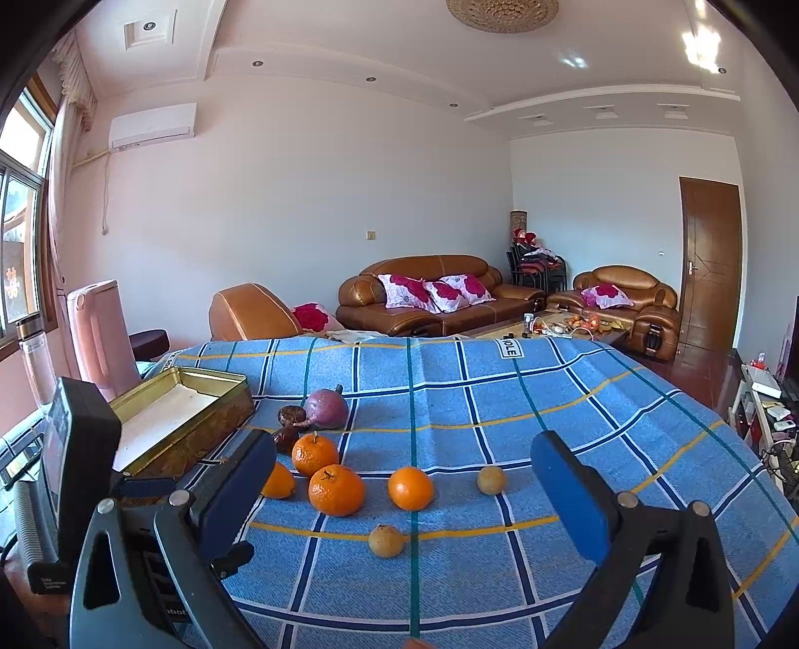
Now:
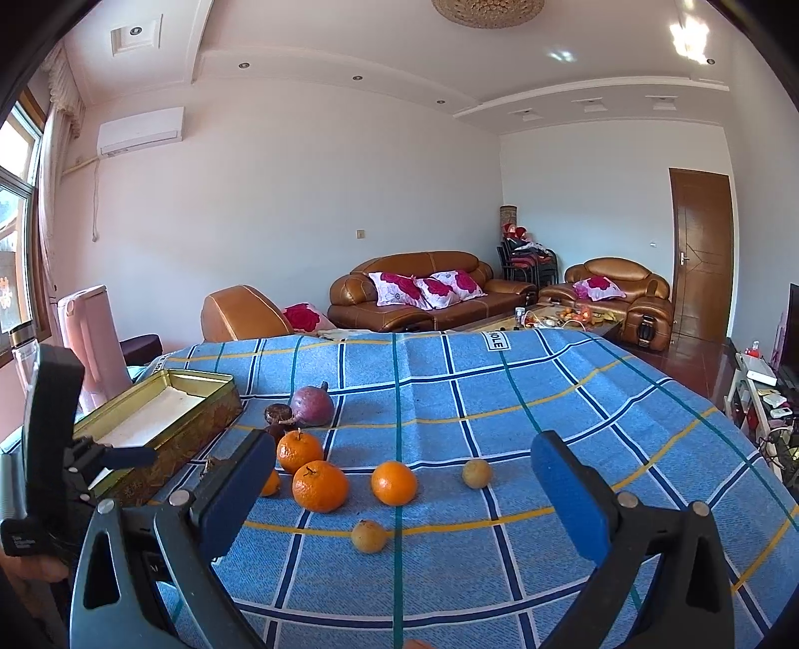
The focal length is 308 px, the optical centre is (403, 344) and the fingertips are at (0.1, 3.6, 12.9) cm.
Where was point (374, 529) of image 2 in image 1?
[391, 533]
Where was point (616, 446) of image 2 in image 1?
[626, 455]
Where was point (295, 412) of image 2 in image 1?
[310, 415]
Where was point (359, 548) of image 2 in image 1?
[376, 552]
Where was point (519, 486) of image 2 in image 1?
[532, 493]
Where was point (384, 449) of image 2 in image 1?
[399, 453]
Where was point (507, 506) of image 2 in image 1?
[520, 512]
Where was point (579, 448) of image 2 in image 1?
[589, 457]
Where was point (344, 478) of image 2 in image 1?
[361, 482]
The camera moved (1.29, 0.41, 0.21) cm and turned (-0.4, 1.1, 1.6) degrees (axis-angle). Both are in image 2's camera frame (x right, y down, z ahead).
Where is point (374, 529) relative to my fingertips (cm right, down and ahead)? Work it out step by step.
Match in image 1: (391, 533)
Lens distortion: too large to triangulate
Depth ≈ 19.0 cm
Right of the camera ≈ -2.1 cm
Down from the camera ≈ 13.2 cm
From the fingertips = (right, down, depth) − fingertips = (-2.1, 13.2, 19.0) − (0.1, 3.6, 12.9) = (-2.2, 9.6, 6.1) cm
Is that point where the fingertips would close? no
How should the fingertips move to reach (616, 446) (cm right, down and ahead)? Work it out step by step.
Match in image 1: (626, 455)
Lens distortion: too large to triangulate
Depth ≈ 24.0 cm
Right of the camera ≈ 21.4 cm
Down from the camera ≈ 10.2 cm
From the fingertips = (right, down, depth) − fingertips = (21.4, 10.2, 24.0) − (0.1, 3.6, 12.9) = (21.3, 6.6, 11.1) cm
Is that point where the fingertips would close? no
